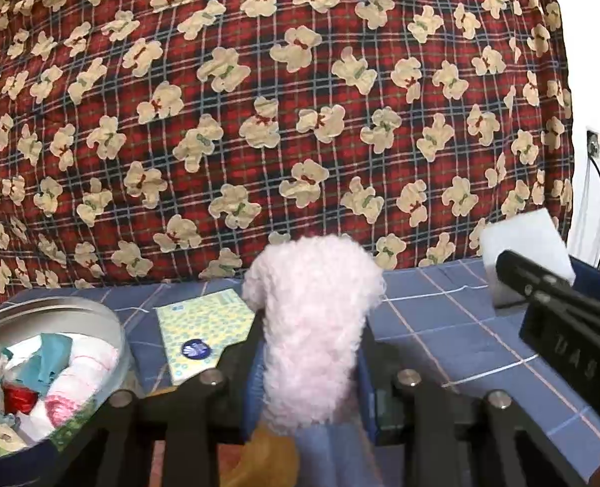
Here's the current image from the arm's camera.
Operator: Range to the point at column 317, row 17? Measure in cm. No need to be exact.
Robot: approximately 37 centimeters
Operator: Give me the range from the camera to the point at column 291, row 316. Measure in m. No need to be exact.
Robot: approximately 0.10 meters
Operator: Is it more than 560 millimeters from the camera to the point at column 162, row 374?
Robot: no
